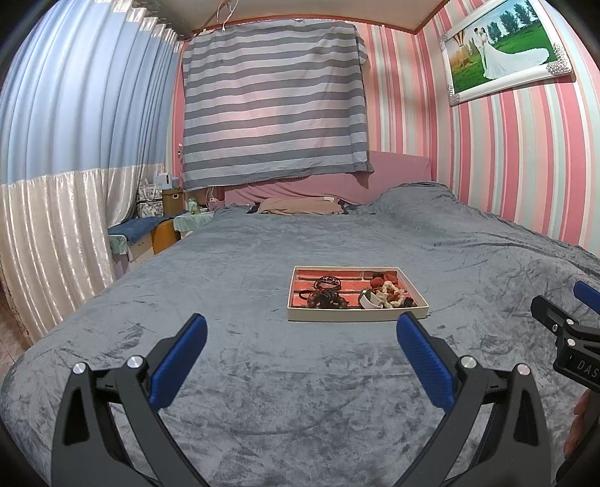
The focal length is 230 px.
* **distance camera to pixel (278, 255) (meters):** 0.90
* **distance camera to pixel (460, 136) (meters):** 1.43
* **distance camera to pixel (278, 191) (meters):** 2.02
